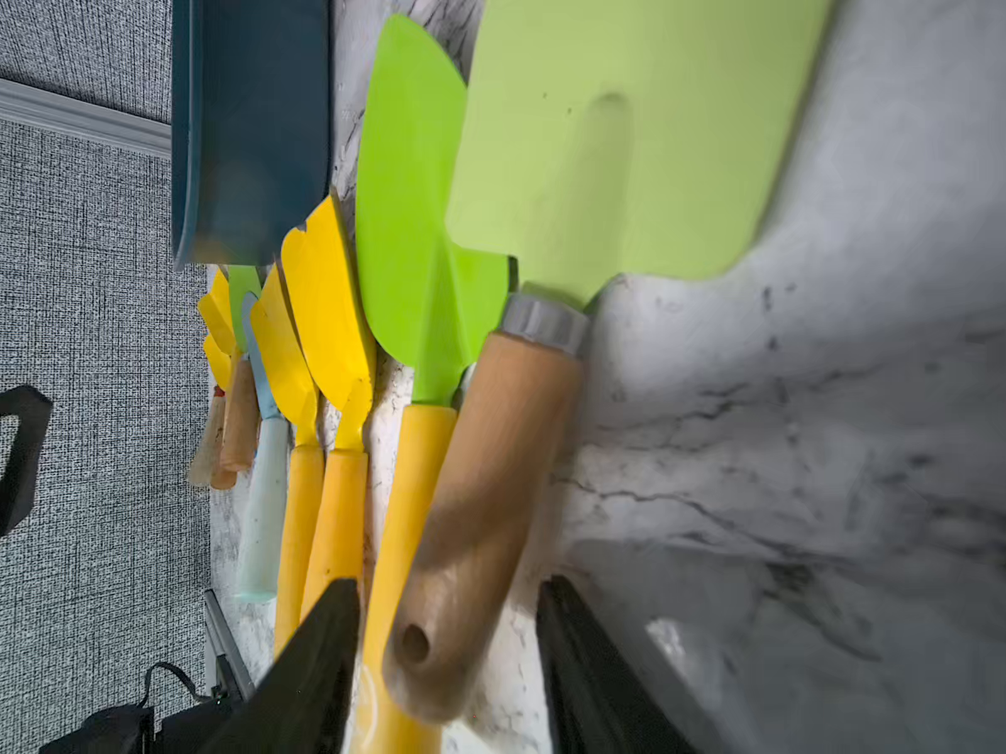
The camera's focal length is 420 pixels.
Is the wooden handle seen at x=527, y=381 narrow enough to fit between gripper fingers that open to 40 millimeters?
yes
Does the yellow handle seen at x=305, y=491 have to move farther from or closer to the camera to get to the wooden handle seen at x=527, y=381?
closer
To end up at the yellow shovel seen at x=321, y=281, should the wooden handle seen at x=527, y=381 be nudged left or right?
left
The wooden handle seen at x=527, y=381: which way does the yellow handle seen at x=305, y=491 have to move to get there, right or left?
right
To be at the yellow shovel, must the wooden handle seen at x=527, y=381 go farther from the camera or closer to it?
farther
